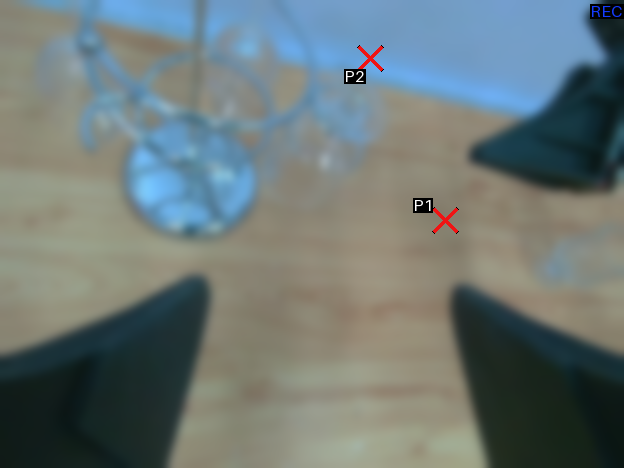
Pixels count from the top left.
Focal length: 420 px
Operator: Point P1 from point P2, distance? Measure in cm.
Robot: That's roughly 26.7 centimeters.
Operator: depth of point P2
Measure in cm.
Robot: I'd say 62.5 centimeters.
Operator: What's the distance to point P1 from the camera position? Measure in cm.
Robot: Roughly 58.7 centimeters.
